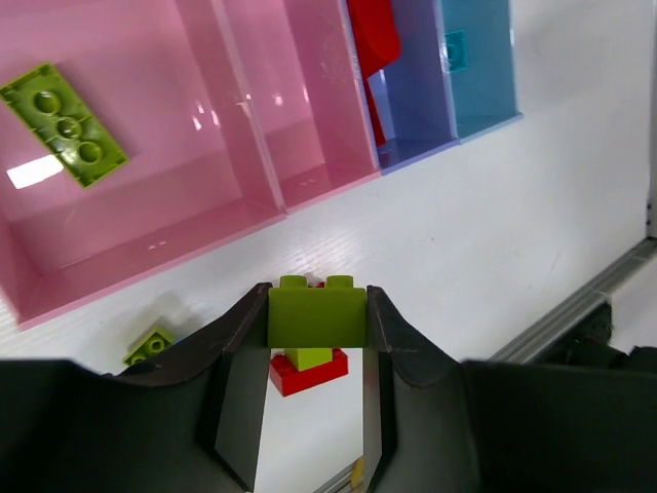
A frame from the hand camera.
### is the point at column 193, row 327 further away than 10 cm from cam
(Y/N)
Y

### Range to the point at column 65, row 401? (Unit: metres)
0.04 m

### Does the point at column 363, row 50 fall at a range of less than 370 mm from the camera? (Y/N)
Y

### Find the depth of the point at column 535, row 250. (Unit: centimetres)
51 cm

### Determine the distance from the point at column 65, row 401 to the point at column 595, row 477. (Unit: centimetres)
5 cm

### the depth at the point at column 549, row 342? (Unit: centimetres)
55 cm

